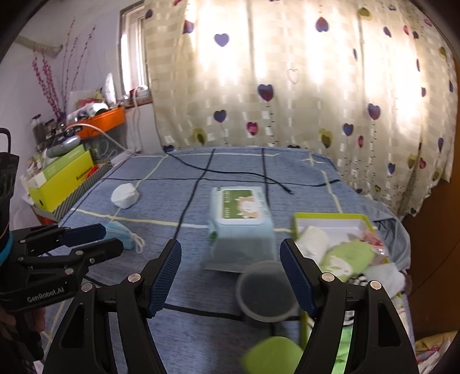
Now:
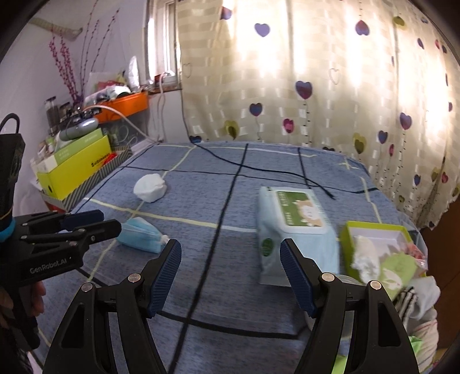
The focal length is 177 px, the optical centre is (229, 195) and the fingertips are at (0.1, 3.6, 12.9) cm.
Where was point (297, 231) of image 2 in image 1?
[232, 222]
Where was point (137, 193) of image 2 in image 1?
[114, 201]
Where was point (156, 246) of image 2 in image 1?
[127, 243]
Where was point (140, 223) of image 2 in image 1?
[116, 225]
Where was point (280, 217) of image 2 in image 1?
[219, 212]
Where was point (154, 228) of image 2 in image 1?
[127, 228]
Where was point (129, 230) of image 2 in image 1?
[107, 231]
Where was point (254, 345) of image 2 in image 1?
[202, 323]
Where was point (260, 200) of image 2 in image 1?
[210, 199]
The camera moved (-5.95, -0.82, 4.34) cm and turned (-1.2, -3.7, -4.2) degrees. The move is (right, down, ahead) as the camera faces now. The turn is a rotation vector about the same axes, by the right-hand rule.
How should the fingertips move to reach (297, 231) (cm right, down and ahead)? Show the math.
Same point in image 1: (232, 222)
Lens distortion: too large to triangulate
Estimated depth ≈ 18.1 cm
Right of the camera ≈ 7.5 cm
Down from the camera ≈ 3.9 cm
Offset = (right, down, depth) − fingertips = (7.5, 3.9, 18.1) − (0.1, 3.6, 12.9) = (7.4, 0.3, 5.2) cm
Would the fingertips close on that exact spot? no
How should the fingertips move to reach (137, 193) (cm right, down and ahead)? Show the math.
Same point in image 1: (114, 201)
Lens distortion: too large to triangulate
Estimated depth ≈ 31.1 cm
Right of the camera ≈ -17.8 cm
Down from the camera ≈ -0.4 cm
Offset = (right, down, depth) − fingertips = (-17.8, -0.4, 31.1) − (0.1, 3.6, 12.9) = (-17.9, -4.0, 18.2) cm
Would the fingertips close on that exact spot? no
